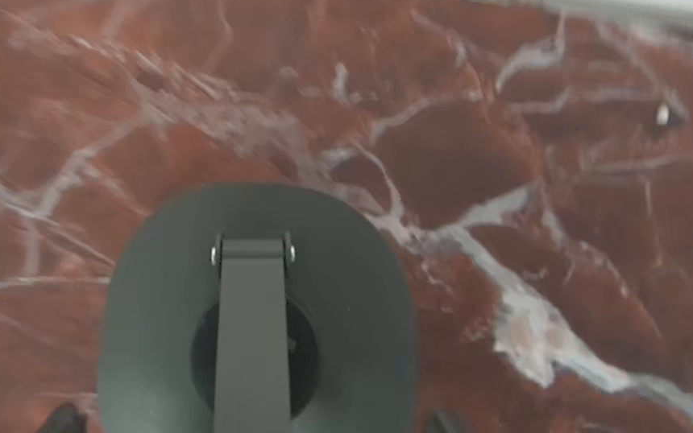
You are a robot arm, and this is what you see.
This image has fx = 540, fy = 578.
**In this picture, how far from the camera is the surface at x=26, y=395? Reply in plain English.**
I'd say 0.155 m.

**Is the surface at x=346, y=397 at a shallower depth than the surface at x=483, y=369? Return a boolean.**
True

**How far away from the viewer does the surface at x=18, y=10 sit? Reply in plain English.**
0.168 m, roughly.

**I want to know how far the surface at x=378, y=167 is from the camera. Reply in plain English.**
Depth: 0.179 m.

